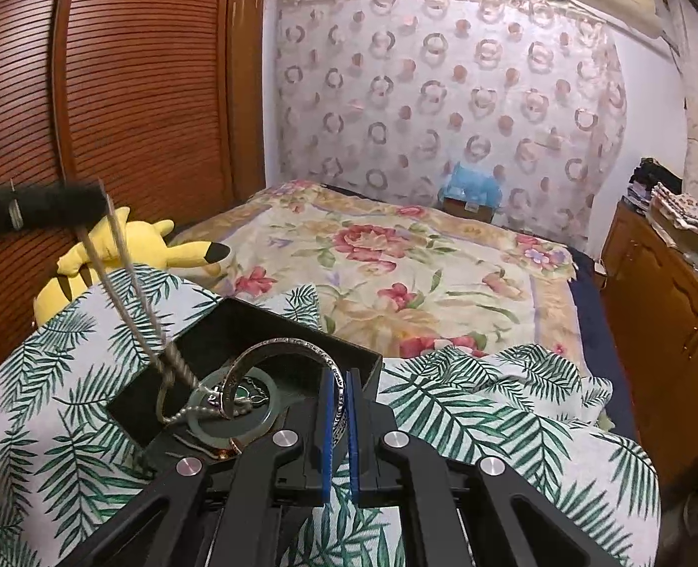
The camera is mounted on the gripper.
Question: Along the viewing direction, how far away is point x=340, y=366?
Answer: 7.5 in.

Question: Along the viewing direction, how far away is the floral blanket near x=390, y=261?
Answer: 37.3 in.

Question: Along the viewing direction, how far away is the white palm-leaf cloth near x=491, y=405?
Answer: 8.2 in.

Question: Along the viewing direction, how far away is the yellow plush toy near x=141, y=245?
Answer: 23.6 in.

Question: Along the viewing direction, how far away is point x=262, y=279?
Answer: 32.0 in.

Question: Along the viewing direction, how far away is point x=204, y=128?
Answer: 40.2 in.

